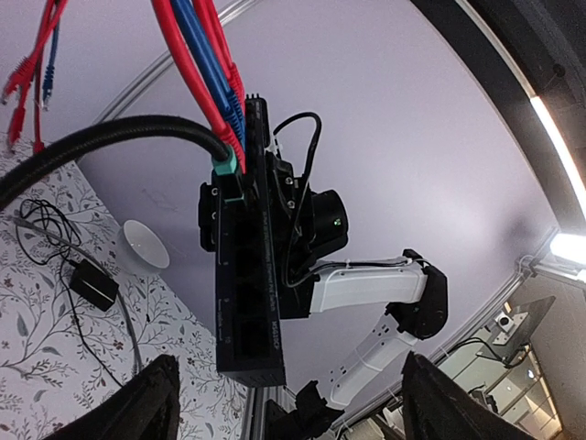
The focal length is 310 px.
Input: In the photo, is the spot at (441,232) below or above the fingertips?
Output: In the photo, the spot at (441,232) is above the fingertips.
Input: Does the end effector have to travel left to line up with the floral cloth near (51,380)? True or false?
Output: true
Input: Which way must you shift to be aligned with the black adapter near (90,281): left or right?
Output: left
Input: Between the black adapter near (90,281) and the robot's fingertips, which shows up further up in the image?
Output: In the image, the black adapter near (90,281) appears further up.
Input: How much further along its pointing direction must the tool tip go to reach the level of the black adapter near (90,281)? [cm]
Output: The black adapter near (90,281): 23.9 centimetres.
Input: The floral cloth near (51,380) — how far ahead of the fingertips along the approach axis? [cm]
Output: The floral cloth near (51,380) is 7.4 centimetres ahead.
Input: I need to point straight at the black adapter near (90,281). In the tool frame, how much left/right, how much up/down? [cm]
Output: Shift 29.0 centimetres to the left and 16.3 centimetres down.
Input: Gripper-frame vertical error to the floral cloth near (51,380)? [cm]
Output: In the tool frame, the vertical correction needed to align with the floral cloth near (51,380) is 17.9 centimetres down.
